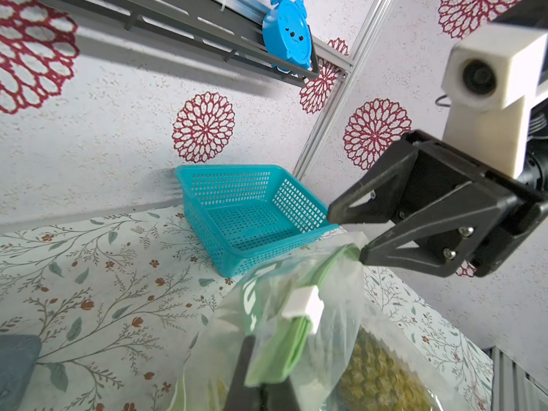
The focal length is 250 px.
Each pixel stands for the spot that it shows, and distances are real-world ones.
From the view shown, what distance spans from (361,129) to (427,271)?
0.746 m

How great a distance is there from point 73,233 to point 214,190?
0.286m

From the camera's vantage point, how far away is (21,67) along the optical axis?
32.0cm

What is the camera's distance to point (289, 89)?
0.665m

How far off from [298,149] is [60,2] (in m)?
0.683

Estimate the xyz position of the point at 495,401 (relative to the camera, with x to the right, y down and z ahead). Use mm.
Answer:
(453, 375, 523)

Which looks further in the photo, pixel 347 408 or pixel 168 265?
pixel 168 265

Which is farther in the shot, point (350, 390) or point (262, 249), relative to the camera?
point (262, 249)

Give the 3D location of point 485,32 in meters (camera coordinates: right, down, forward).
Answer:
(0.104, -0.080, 0.127)

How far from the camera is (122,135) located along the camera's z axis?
0.456 meters

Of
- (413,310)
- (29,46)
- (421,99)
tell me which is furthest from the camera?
(421,99)

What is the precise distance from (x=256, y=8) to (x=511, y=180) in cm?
46.3

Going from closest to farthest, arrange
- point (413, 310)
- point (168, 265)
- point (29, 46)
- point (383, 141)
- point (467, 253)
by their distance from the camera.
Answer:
point (467, 253) → point (29, 46) → point (168, 265) → point (413, 310) → point (383, 141)

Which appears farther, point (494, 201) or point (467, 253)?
point (467, 253)

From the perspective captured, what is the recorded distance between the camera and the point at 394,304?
0.628 m

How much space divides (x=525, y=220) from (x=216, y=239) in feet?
1.317

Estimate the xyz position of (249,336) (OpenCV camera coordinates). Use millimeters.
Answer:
(-9, 45, 91)

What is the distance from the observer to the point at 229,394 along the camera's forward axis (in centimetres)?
6.6

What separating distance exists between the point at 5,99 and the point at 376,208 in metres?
0.482

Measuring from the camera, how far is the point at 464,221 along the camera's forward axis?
143 millimetres

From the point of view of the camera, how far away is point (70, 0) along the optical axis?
249mm

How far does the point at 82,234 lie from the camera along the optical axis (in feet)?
1.428

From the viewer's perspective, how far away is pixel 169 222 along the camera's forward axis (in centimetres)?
53.7
